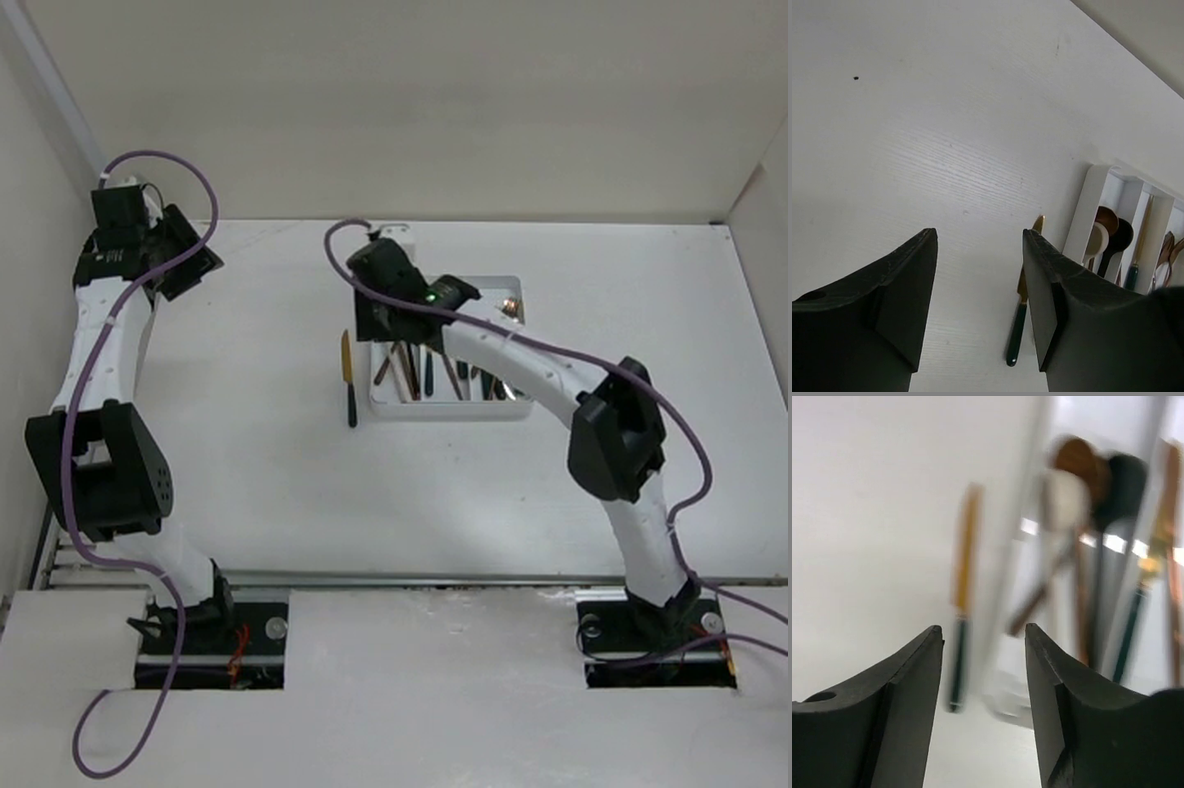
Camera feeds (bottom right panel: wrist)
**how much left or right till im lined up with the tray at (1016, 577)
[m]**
0.023 to the right

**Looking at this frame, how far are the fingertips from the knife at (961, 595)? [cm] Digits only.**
14.2

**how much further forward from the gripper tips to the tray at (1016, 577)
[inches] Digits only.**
4.1

